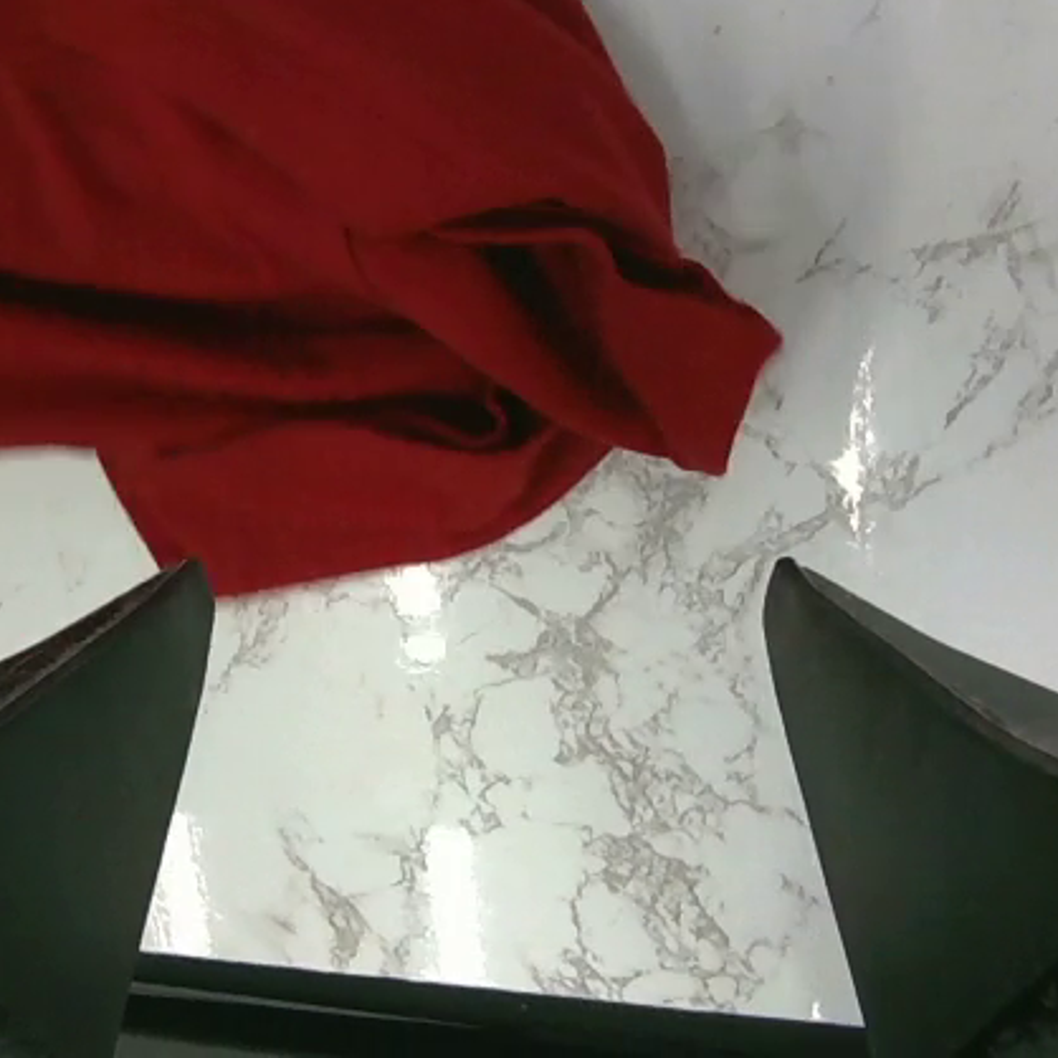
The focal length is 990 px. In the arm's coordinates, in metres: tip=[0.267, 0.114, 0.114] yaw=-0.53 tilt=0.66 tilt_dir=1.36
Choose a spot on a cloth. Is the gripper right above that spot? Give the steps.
Cloth: at (224, 165)
Where the gripper would land: (577, 452)
Gap right in the picture ~ -0.074 m
Gap up in the picture ~ 0.065 m
Picture right, in the arm's axes = (cos(yaw), sin(yaw)) = (cos(-0.53), sin(-0.53)) = (0.863, -0.506)
Picture up, in the arm's axes = (-sin(yaw), cos(yaw)) = (0.506, 0.863)
Move = gap right * picture right + gap up * picture up = -0.074 * (0.863, -0.506) + 0.065 * (0.506, 0.863) = (-0.031, 0.094) m
Target = tip + move = (0.267, 0.114) + (-0.031, 0.094) = (0.236, 0.208) m
Distance to move = sqrt((-0.031)**2 + 0.094**2) = 0.099 m
Lined up (within 0.02 m)? 0.099 >= 0.02, so no
